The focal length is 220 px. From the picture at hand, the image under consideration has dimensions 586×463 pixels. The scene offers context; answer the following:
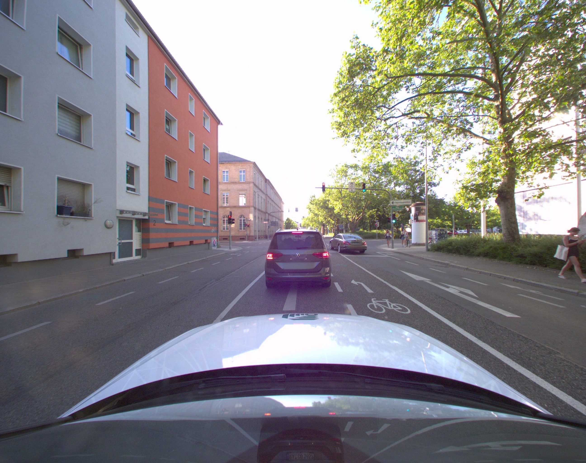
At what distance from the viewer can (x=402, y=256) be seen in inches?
542

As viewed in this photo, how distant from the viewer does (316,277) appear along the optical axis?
17.8 feet

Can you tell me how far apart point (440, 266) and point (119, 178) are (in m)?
15.3

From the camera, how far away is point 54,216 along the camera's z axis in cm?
738

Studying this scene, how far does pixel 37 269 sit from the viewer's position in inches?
278

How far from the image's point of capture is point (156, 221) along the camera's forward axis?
490 inches

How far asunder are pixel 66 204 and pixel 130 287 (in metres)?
4.48

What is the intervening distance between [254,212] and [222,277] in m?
31.8

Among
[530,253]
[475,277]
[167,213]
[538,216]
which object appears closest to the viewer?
[475,277]

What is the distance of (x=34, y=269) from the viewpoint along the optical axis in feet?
22.9

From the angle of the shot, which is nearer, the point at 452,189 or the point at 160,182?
the point at 160,182

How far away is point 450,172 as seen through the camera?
39.4 feet

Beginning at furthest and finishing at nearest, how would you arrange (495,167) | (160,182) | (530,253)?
1. (160,182)
2. (495,167)
3. (530,253)

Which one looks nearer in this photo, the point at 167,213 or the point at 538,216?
the point at 167,213

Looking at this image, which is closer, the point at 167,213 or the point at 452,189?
the point at 167,213

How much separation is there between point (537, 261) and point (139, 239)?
18.2 meters

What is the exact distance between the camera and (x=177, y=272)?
29.0 feet

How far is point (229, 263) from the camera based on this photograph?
11.3 metres

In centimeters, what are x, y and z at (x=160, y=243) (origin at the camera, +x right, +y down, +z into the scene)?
(-797, 78, 1280)

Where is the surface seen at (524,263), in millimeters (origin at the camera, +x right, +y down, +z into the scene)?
(9307, 1329, 8976)

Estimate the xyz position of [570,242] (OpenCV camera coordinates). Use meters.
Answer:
(8.28, 0.37, 6.64)

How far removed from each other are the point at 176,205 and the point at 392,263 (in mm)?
13591

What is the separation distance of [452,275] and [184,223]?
15.5 metres
